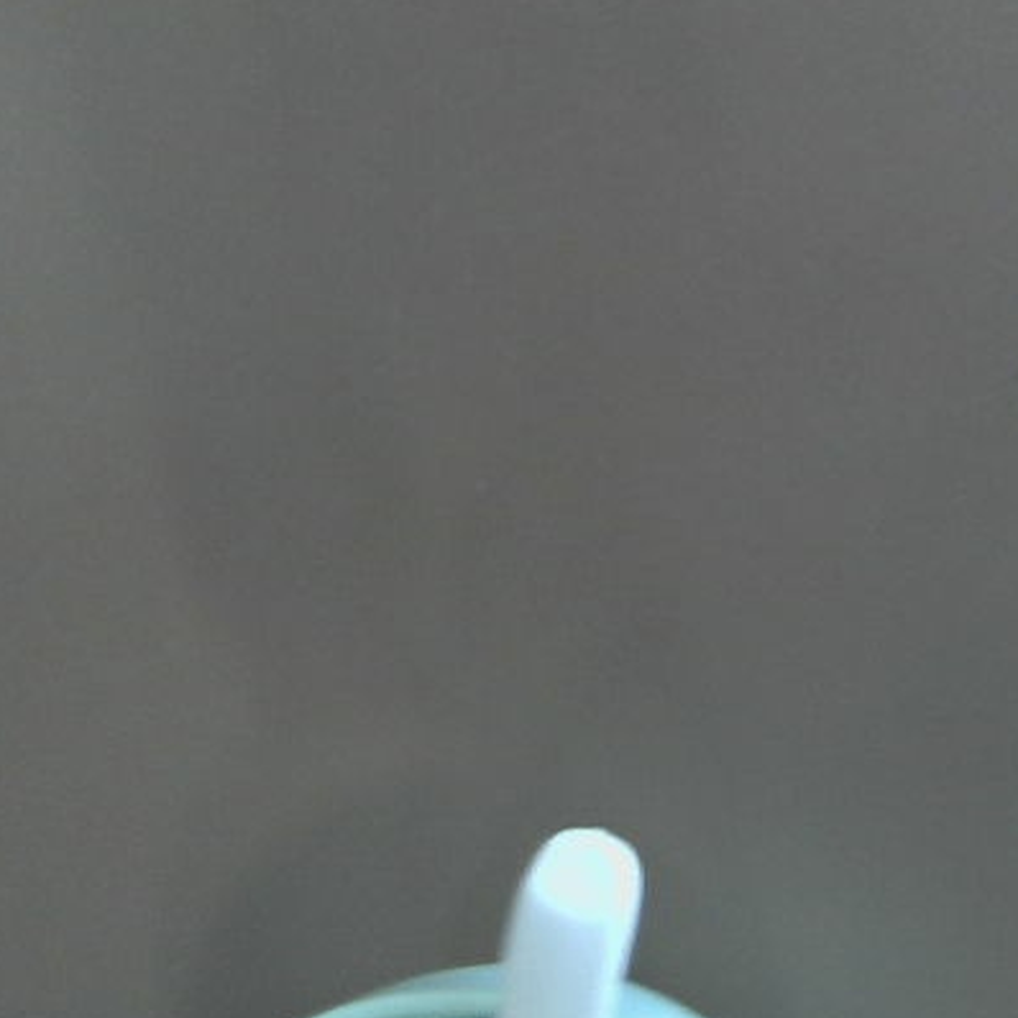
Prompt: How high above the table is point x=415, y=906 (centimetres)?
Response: 0.0 cm.

